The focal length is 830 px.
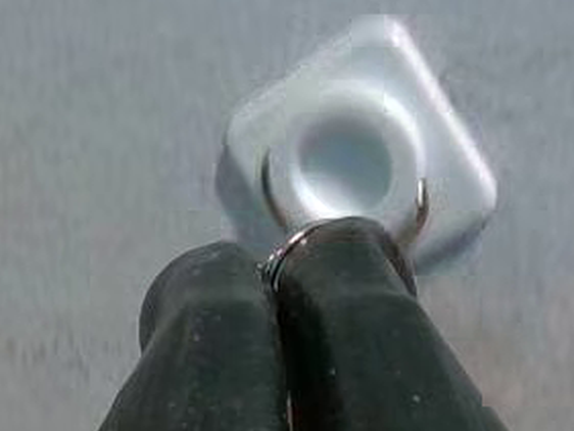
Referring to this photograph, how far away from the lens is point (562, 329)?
0.136 metres

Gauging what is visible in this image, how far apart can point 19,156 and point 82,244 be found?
2.4 centimetres

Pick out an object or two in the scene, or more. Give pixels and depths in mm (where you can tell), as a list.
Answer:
- white hook (360,156): 147 mm
- thin metal key ring (291,244)

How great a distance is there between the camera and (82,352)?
17.9 cm

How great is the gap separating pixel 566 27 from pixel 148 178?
81mm

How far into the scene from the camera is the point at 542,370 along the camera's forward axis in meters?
0.139

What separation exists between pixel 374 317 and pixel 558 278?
7.2 centimetres

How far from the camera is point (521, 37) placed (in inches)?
5.23

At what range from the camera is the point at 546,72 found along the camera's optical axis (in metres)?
0.132

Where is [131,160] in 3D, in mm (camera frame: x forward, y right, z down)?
(166, -32, -11)

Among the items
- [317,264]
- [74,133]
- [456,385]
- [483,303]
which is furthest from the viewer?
[74,133]

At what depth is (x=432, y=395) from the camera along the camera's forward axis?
0.065 meters

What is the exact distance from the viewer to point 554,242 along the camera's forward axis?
13.6cm

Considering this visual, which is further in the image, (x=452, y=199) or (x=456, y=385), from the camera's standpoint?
(x=452, y=199)

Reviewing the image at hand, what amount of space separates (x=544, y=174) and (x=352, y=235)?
1.52 inches

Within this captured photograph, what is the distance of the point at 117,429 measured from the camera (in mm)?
63

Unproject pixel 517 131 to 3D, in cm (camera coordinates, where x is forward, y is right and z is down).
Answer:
(13.6, 3.6, -1.3)

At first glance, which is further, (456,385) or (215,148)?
(215,148)
